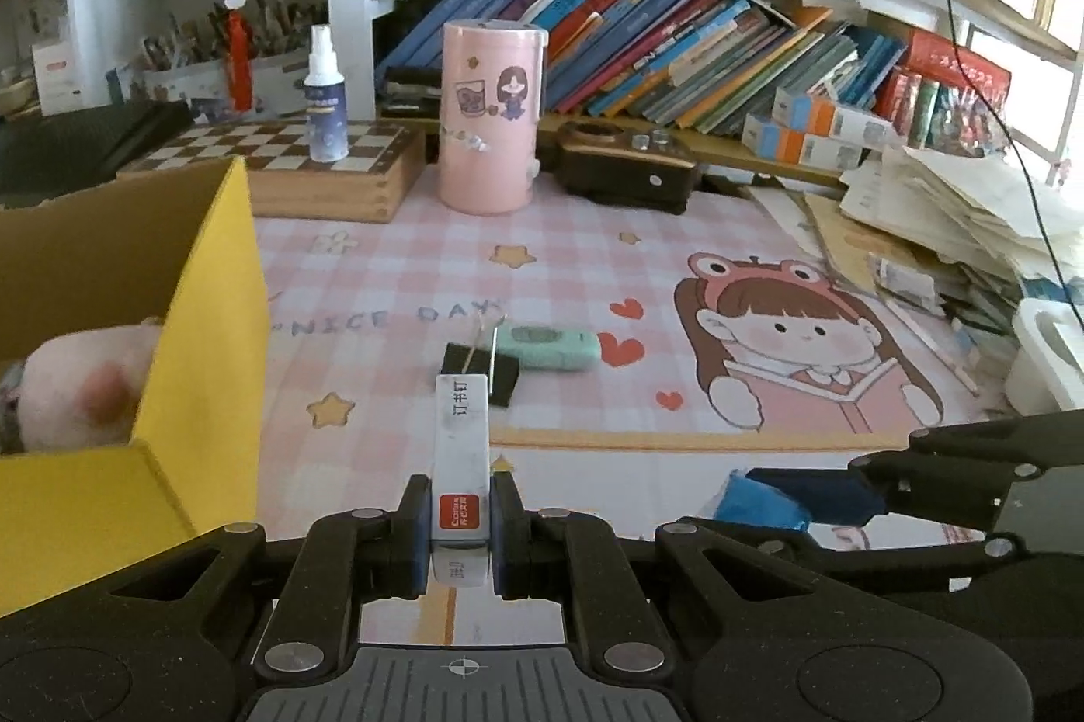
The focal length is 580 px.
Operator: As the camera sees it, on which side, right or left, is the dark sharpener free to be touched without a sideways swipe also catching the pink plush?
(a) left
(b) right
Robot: b
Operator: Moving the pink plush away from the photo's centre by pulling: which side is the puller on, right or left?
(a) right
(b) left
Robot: b
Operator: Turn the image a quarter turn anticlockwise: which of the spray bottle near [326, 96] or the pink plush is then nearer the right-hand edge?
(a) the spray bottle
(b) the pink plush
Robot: b
